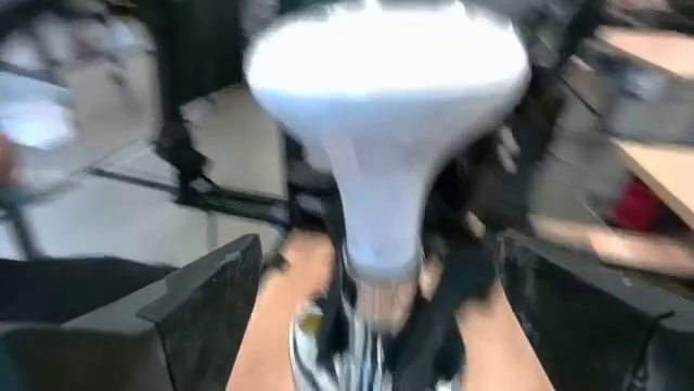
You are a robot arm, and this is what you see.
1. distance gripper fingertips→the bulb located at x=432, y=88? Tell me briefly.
The distance from the fingertips to the bulb located at x=432, y=88 is 5.3 centimetres.
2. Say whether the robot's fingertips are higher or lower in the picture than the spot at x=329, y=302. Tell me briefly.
In the picture, the robot's fingertips appear higher than the spot at x=329, y=302.
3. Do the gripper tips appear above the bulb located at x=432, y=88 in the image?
No.
